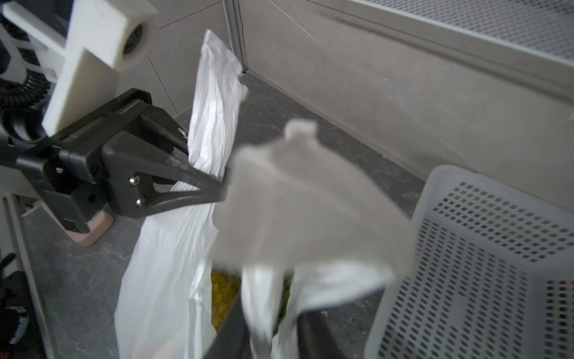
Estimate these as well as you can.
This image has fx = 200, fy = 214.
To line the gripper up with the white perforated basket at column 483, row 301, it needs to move 34.5 centimetres right.
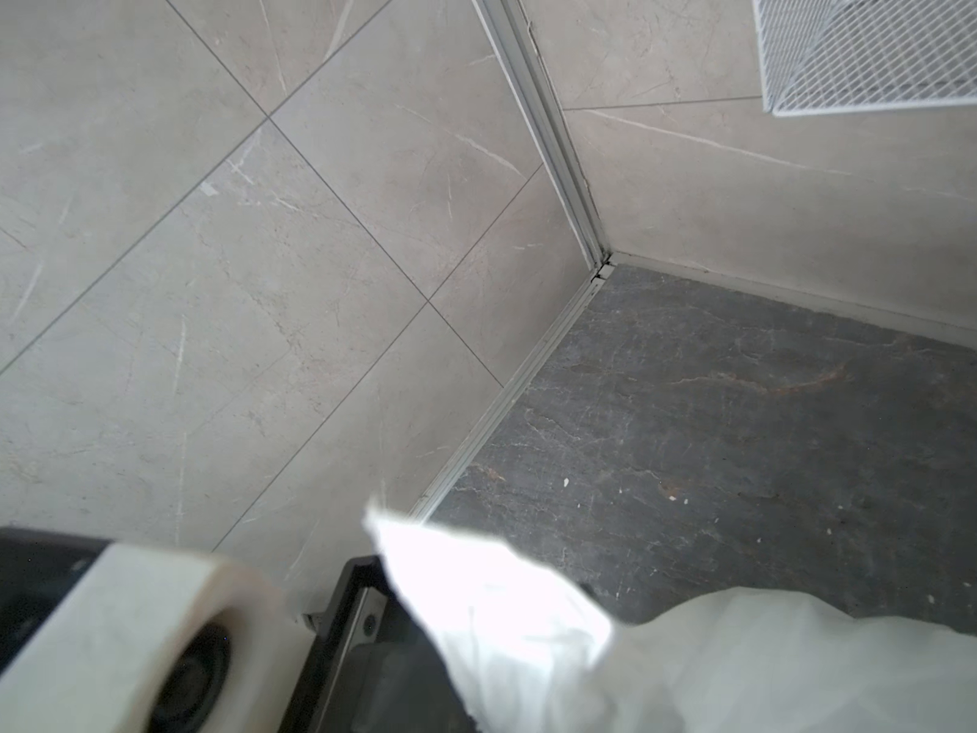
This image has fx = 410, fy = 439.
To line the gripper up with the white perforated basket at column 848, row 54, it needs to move 20.2 centimetres right.
